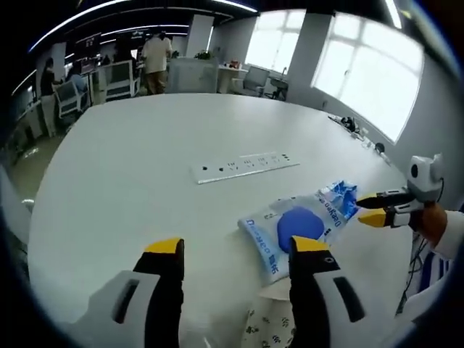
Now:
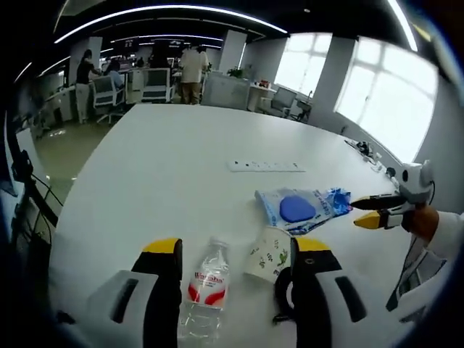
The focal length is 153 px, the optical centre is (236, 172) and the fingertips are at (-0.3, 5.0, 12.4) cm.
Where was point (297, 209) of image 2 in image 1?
[300, 227]
